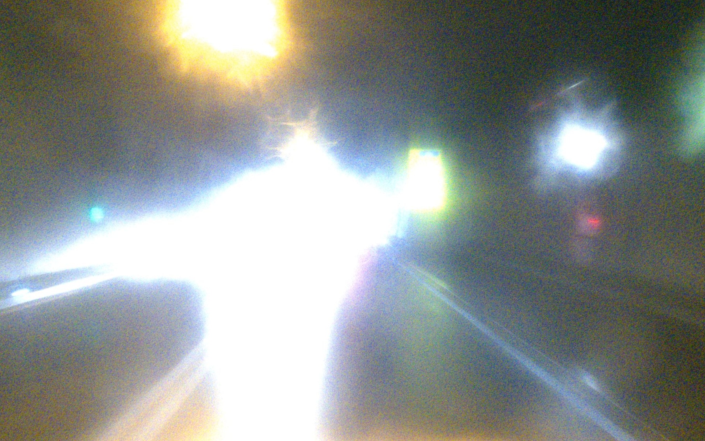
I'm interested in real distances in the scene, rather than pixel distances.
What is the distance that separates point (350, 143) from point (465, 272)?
8.79 metres

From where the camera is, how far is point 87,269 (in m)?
15.8

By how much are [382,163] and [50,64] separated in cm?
2133

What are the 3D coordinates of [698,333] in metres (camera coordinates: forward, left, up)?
(7.91, -4.30, -1.34)

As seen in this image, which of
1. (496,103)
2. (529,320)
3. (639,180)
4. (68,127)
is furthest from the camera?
(496,103)

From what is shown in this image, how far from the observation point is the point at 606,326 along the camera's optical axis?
334 inches

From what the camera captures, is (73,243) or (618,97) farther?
(73,243)

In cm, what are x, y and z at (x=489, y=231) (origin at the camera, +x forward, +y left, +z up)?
(3291, -711, -53)

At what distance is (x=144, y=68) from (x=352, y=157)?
18.9 m

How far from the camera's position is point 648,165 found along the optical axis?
13.1 meters

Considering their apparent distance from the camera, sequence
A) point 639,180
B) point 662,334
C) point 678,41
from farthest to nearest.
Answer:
point 639,180 → point 678,41 → point 662,334

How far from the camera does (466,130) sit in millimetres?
32842

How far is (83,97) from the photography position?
15.3 metres

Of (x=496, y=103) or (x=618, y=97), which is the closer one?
(x=618, y=97)

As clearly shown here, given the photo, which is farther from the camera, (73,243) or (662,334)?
(73,243)

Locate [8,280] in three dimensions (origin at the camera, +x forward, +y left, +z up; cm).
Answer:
(1251, 681, -114)

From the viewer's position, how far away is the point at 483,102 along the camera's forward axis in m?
32.4

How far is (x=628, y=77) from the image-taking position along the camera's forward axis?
13.2m

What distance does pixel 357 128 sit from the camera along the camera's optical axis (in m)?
33.2

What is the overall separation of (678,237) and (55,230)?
13553 mm

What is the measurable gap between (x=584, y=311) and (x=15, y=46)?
11284 mm

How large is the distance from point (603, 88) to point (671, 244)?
3.51 m

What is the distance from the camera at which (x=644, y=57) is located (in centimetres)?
1217
